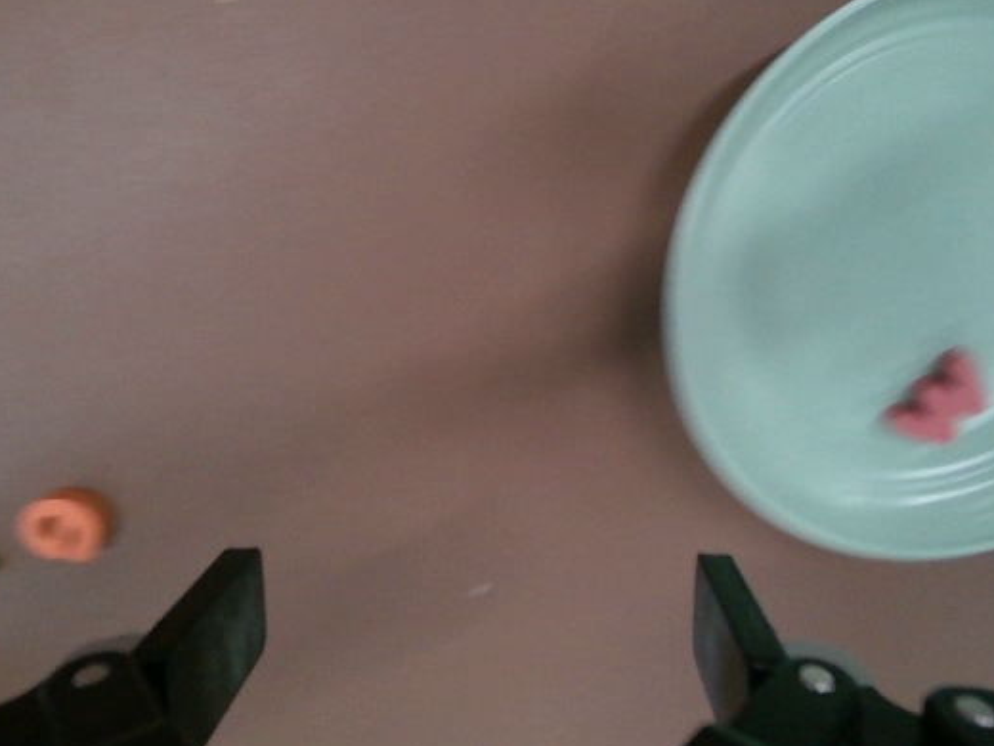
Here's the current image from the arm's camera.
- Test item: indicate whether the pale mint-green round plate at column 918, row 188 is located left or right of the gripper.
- Going by the photo, right.
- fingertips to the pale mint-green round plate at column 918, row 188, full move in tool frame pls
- Go 13.9 cm to the right, 8.7 cm up and 8.9 cm forward.
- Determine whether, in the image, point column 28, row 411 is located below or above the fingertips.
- Point column 28, row 411 appears above the fingertips in the image.
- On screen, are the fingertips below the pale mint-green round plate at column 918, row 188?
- Yes.
